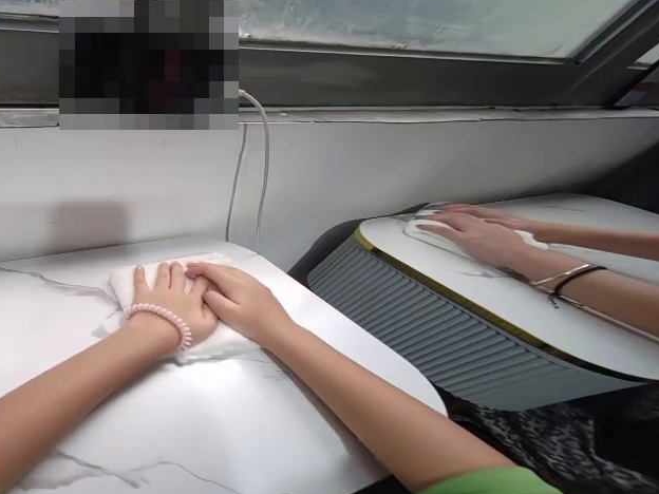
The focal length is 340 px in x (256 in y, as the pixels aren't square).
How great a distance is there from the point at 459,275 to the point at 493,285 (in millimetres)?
42

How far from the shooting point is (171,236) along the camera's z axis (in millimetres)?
506

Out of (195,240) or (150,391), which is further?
(195,240)

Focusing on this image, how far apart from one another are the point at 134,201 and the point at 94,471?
1.273 ft

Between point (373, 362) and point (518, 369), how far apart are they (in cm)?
28.1

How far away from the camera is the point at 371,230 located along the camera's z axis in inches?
28.79

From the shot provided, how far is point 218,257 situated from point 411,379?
255mm

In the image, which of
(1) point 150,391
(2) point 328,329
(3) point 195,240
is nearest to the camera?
(1) point 150,391

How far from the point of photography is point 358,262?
721mm

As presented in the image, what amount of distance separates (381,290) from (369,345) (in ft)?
0.812

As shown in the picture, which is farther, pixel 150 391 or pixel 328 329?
pixel 328 329

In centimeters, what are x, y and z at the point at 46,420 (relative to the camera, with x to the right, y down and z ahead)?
(-14.8, 14.4, 15.2)

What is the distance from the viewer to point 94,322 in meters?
0.289

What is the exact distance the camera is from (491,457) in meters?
0.301

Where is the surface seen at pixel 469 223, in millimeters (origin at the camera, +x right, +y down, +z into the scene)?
(187, -39, 799)

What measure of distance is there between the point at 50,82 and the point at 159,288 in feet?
1.030

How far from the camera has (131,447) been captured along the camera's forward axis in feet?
0.680

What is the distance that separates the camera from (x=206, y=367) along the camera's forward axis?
31.2cm

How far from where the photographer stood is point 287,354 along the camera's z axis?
0.335 m

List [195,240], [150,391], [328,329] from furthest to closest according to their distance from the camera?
[195,240] > [328,329] > [150,391]

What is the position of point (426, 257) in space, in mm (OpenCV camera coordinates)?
(130, 28, 725)

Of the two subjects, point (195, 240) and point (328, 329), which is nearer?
point (328, 329)

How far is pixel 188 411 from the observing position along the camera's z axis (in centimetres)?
26.1
